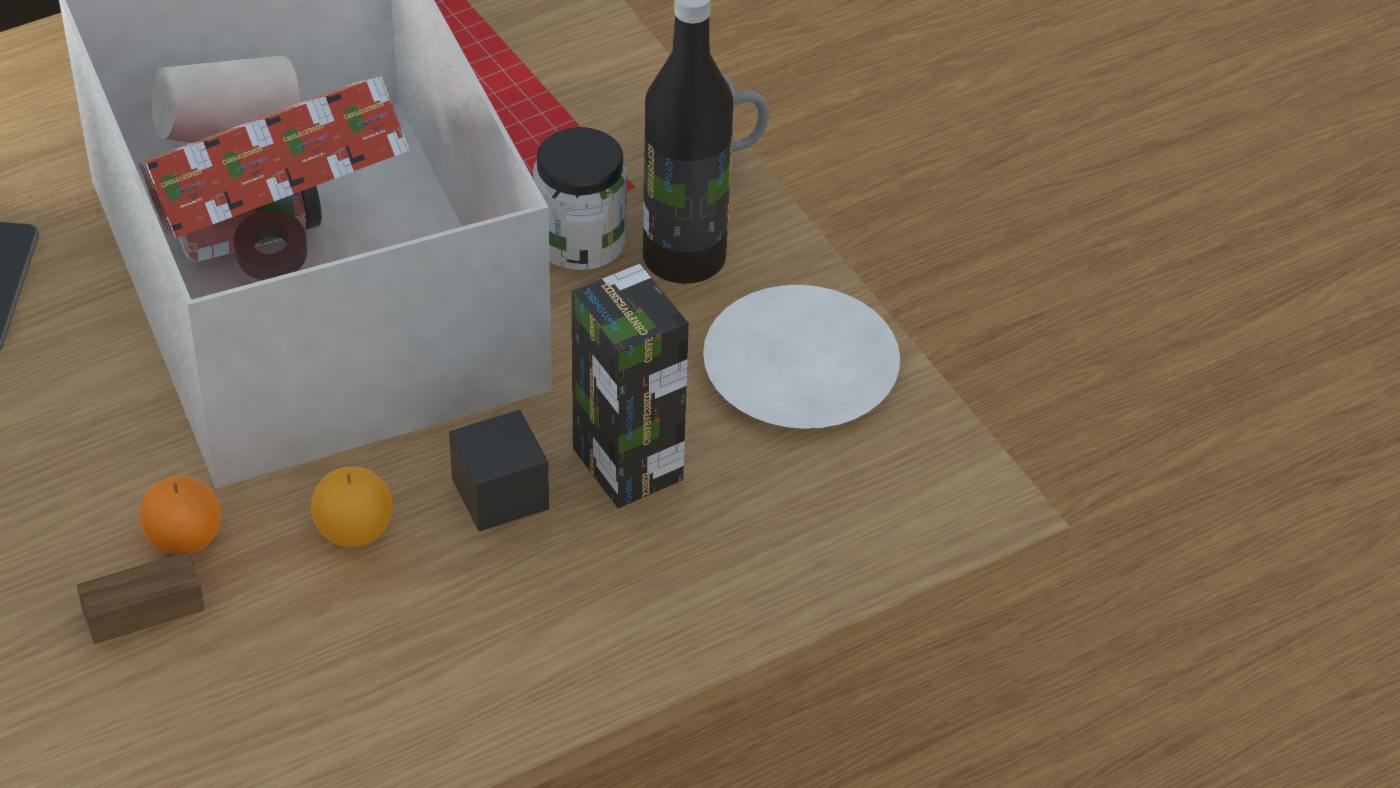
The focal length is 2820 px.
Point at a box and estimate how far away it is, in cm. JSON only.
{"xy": [273, 157], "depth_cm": 228.9}
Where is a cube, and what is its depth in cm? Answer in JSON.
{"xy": [499, 470], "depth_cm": 229.3}
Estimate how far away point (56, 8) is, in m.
3.033
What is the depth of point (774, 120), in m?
3.669
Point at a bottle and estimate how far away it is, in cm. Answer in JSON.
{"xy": [687, 156], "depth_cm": 241.6}
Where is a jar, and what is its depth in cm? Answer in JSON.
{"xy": [583, 196], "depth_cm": 246.9}
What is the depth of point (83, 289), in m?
2.505
